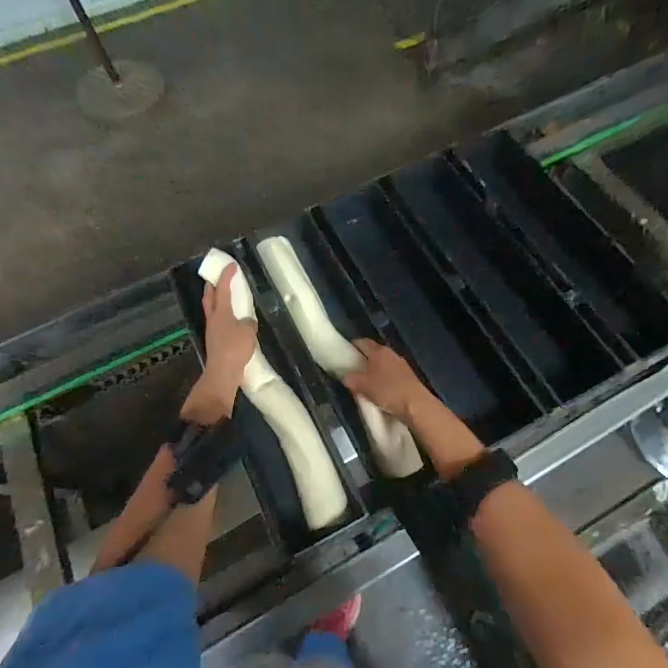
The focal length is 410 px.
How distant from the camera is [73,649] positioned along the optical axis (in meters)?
0.242

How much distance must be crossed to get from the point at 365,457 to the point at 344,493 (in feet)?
0.144

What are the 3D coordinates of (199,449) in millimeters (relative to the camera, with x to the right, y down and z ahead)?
(-121, 104, 366)

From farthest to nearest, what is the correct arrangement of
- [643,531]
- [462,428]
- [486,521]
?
[643,531] → [462,428] → [486,521]

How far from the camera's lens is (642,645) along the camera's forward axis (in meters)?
0.224

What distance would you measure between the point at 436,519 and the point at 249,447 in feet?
0.654

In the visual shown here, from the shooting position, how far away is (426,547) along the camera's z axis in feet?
1.261

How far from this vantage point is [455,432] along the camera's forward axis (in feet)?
1.137

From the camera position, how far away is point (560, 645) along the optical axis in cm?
24.2

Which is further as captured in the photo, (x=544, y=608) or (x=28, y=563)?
(x=28, y=563)

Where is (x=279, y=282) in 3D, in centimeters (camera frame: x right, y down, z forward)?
(-7.1, -6.7, 53.2)

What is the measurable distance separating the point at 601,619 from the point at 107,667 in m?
0.295

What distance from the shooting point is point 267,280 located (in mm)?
529

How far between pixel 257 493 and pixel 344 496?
0.293 feet

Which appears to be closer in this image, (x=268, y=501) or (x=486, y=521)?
(x=486, y=521)

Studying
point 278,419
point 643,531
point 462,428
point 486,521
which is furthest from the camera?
point 643,531

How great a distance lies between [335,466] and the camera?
17.30 inches

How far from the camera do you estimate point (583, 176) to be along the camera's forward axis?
0.742 m

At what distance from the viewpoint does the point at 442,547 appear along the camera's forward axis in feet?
1.237

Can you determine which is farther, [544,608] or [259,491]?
[259,491]

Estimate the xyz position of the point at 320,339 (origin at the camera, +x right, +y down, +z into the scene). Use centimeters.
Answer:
(-1.7, 0.7, 49.9)

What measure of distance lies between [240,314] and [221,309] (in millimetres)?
27
